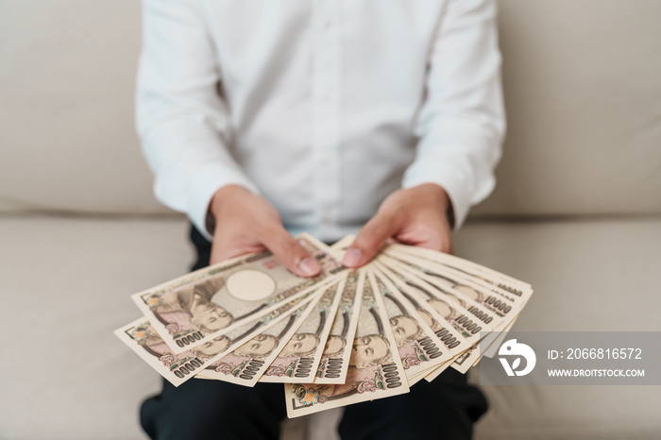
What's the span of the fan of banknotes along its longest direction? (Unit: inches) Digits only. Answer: 11.8
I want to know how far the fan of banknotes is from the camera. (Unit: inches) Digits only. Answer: 20.3
